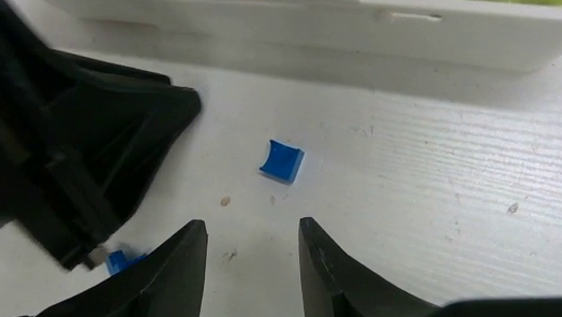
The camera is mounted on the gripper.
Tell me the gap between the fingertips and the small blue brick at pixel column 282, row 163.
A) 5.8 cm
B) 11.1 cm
A)
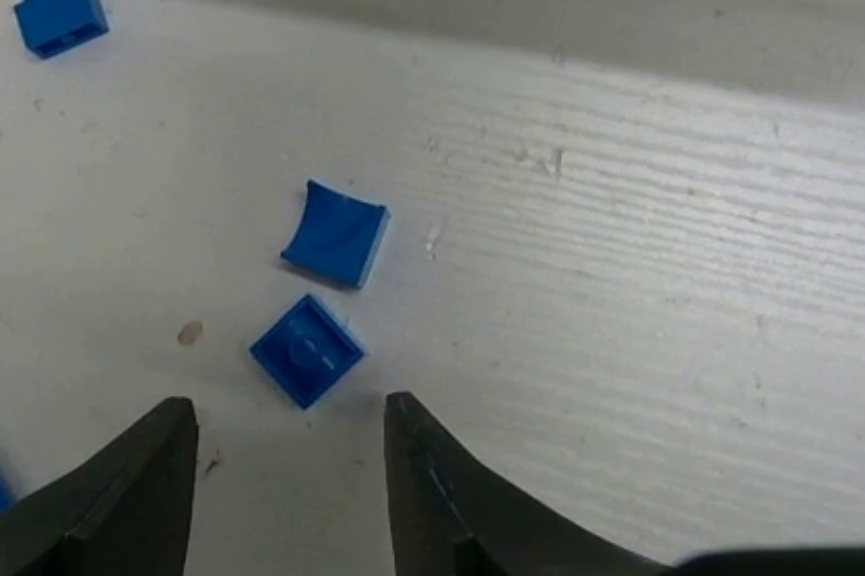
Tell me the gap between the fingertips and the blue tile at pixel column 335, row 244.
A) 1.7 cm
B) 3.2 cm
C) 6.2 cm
B)
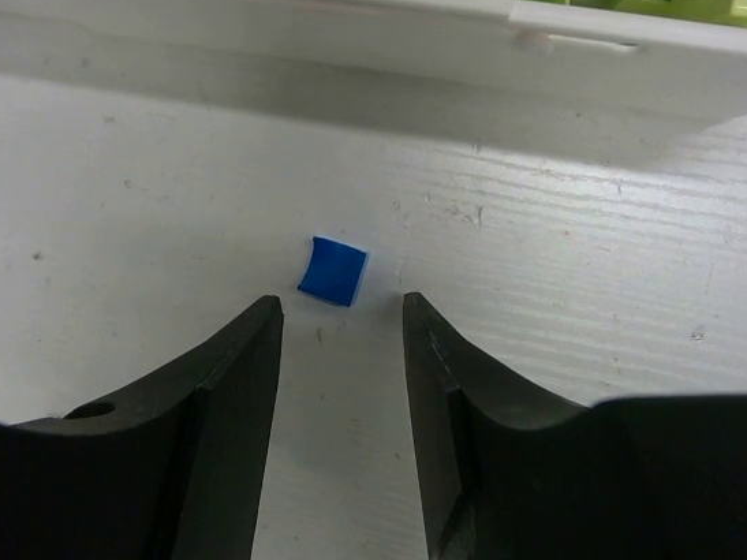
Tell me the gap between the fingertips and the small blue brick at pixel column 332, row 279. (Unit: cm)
0.8 cm.
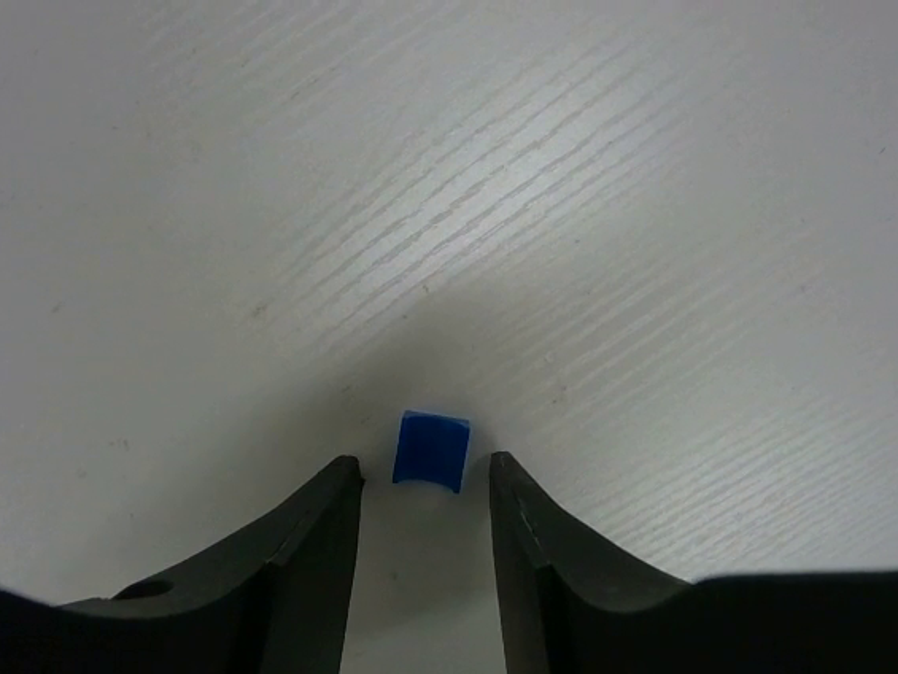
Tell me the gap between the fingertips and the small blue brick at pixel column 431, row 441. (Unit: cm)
0.7 cm.
